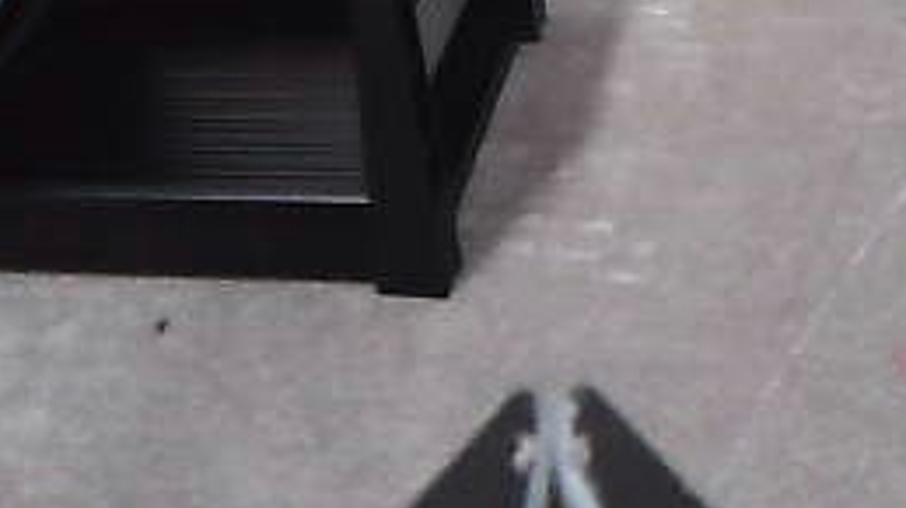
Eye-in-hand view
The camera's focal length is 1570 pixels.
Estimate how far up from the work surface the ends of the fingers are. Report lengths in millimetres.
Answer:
The tips are 118 millimeters up.
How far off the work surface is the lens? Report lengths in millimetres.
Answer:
It's 214 millimeters up.
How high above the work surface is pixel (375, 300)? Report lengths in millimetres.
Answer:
It's 0 millimeters up.
